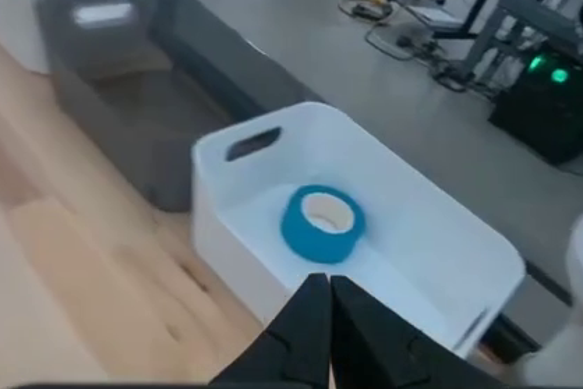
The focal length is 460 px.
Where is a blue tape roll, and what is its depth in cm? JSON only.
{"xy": [324, 220], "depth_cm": 35.3}
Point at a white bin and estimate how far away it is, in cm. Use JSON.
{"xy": [435, 264], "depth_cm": 33.9}
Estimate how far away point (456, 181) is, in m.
2.058
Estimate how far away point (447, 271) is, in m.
0.334
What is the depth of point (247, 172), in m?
0.349
